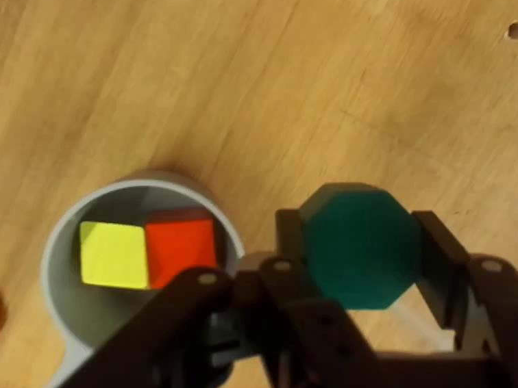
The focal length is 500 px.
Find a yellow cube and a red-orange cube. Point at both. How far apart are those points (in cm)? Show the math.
Yellow cube: at (114, 255), depth ≈ 23.2 cm
Red-orange cube: at (181, 246), depth ≈ 23.7 cm
Difference in the image plane ≈ 3.0 cm
Depth difference = 23.7 - 23.2 = 0.5 cm
Distance = √(difference in the image plane² + depth difference²) = √(3.0² + 0.5²) = 3.0 cm
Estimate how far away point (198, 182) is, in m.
0.268
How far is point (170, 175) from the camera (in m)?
0.238
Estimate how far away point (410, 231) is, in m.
0.159
